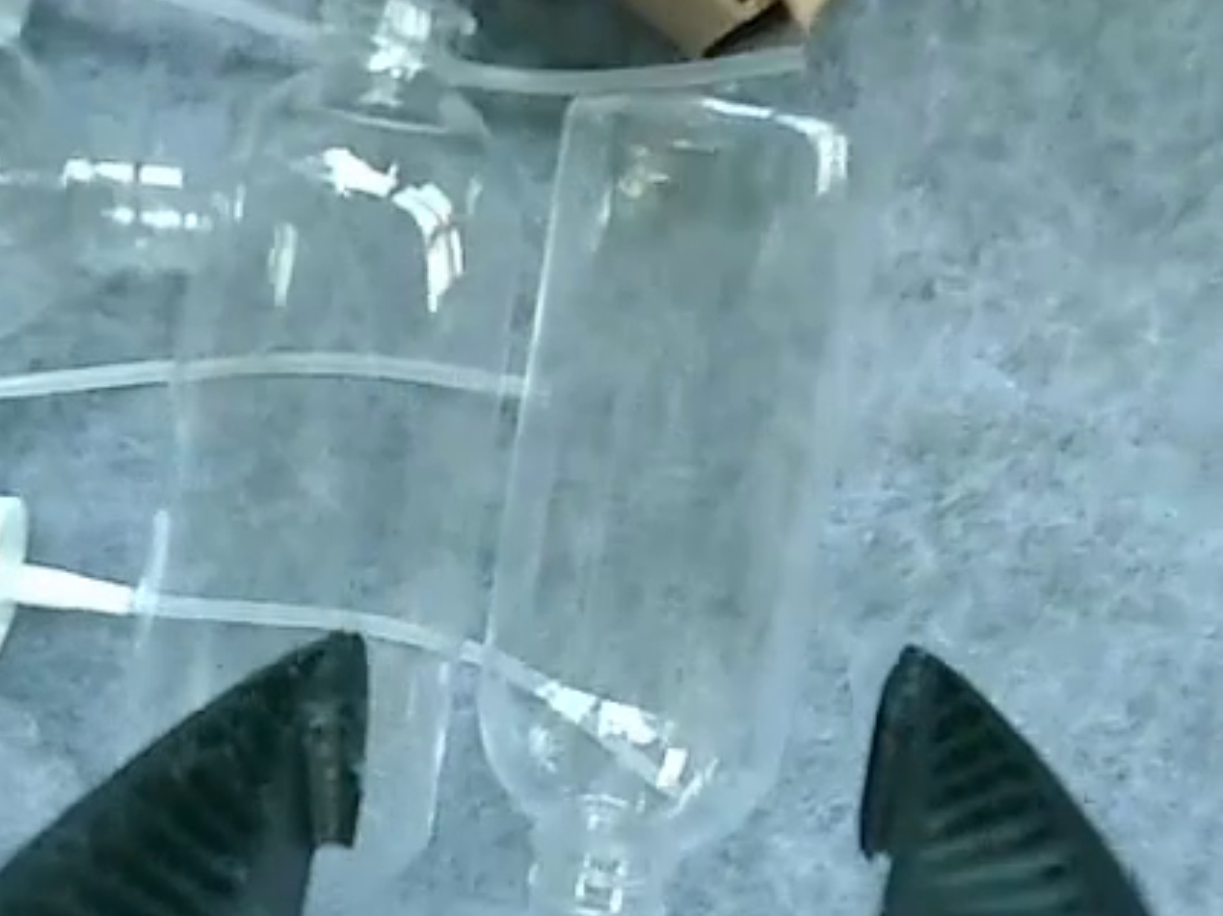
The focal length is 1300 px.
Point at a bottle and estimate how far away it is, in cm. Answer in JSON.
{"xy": [677, 417], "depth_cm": 19.3}
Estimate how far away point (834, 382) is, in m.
0.19
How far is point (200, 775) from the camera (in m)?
0.11
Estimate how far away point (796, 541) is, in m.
0.20
